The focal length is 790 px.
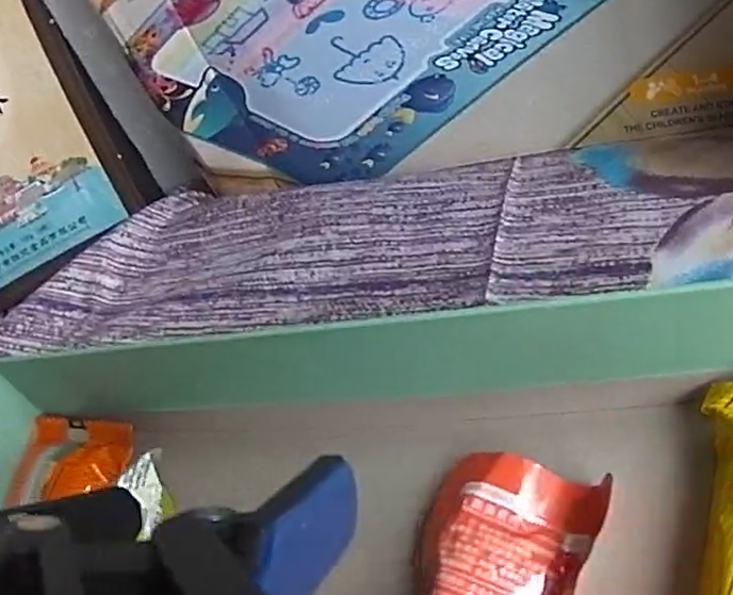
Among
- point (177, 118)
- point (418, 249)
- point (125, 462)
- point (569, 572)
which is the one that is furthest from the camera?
point (177, 118)

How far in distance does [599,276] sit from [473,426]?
8.2 cm

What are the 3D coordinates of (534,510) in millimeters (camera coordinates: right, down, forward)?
(50, 66, 234)

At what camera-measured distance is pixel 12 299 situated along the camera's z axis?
481 millimetres

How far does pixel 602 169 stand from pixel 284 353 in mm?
166

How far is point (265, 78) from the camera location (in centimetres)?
37.0

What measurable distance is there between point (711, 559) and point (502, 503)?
0.067 metres

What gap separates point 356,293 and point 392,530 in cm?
12.2

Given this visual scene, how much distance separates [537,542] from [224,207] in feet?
0.892

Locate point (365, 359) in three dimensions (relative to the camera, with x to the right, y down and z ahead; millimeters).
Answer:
(0, 20, 264)

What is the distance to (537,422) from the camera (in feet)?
0.844

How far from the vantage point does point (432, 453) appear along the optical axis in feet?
0.885

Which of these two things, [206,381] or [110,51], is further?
[110,51]

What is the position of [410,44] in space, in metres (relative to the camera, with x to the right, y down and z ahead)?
(0.017, -0.111, 0.337)

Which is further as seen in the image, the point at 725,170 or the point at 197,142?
the point at 197,142

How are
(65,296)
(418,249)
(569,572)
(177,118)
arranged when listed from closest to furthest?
(569,572)
(418,249)
(177,118)
(65,296)

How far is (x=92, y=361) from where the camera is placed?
12.24 inches

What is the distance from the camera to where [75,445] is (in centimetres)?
33.9

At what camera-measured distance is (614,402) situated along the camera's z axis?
246mm

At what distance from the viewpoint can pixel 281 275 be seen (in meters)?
0.377

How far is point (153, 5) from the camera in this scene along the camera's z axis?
1.156 feet

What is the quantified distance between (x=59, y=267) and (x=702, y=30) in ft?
1.282

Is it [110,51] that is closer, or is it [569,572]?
[569,572]
